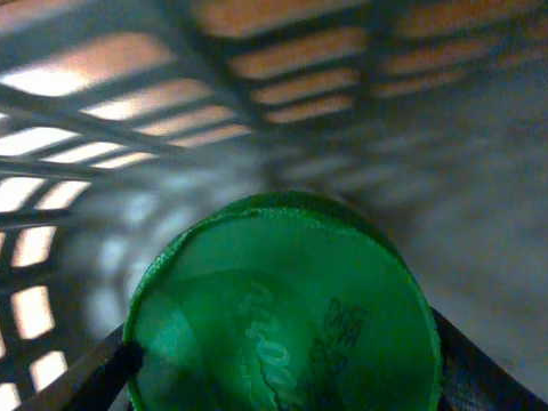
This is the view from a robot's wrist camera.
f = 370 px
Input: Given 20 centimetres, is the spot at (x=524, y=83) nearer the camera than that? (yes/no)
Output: Yes.
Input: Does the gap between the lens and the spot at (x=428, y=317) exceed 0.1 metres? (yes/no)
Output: No.
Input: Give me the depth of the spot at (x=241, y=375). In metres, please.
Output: Around 0.08 metres.
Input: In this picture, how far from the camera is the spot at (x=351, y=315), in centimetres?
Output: Around 7 centimetres.
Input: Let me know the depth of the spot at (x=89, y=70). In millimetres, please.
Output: Around 67 millimetres.
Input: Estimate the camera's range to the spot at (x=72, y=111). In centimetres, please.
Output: Around 8 centimetres.
